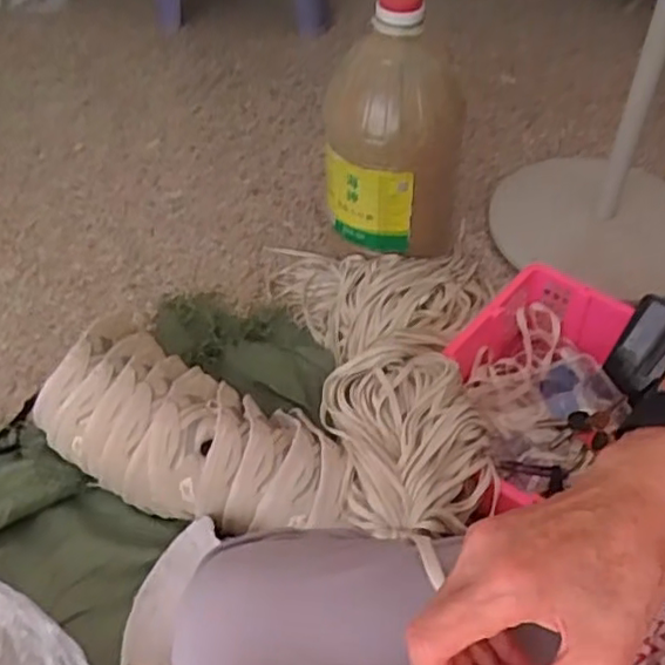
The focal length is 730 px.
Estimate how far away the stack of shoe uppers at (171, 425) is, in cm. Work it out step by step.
Edges: (57, 367), (341, 525)
Physical size ≈ 38.6 cm
Apparent size = √((341 - 57)² + (525 - 367)²) = 325 px
Depth = focal length · physical size / apparent size = 730 · 38.6 / 325 = 86.7 cm
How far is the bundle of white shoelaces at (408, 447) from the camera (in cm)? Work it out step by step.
Edges: (406, 334), (406, 536)
Physical size ≈ 23.7 cm
Apparent size = 536 - 334 = 202 px
Depth = focal length · physical size / apparent size = 730 · 23.7 / 202 = 85.6 cm
